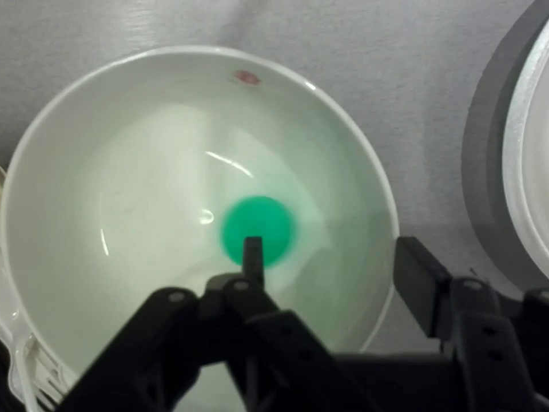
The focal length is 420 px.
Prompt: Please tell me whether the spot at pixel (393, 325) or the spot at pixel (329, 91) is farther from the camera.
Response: Farther: the spot at pixel (393, 325)

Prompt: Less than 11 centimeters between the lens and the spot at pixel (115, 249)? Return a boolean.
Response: False

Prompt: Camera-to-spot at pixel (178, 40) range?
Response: It's about 23.6 centimeters away.

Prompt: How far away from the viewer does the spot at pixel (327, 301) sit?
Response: 22.8 centimeters or so.

